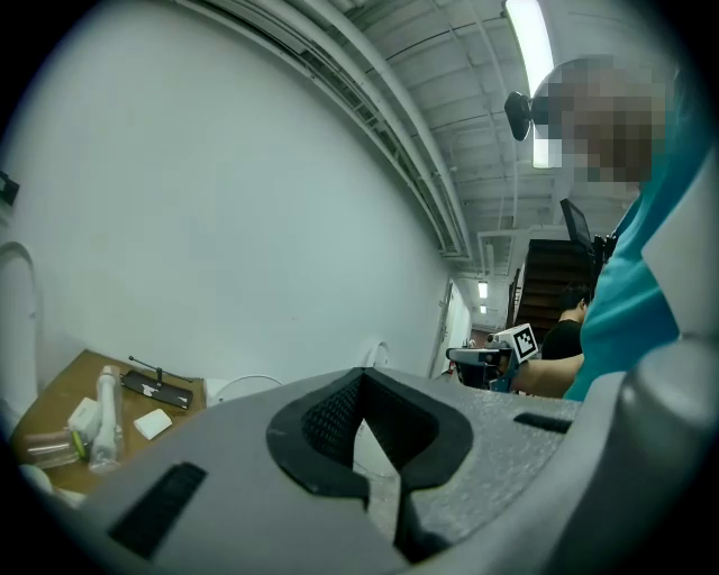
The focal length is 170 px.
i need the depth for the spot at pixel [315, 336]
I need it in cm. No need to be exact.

That's 103 centimeters.

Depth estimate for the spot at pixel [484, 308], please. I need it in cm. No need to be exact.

436 centimeters.

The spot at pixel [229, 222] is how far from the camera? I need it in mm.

632 millimeters.

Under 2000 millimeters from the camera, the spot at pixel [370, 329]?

Yep

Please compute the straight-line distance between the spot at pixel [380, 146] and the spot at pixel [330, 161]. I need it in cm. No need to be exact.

It's about 50 centimeters.

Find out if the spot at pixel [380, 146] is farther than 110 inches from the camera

Nope

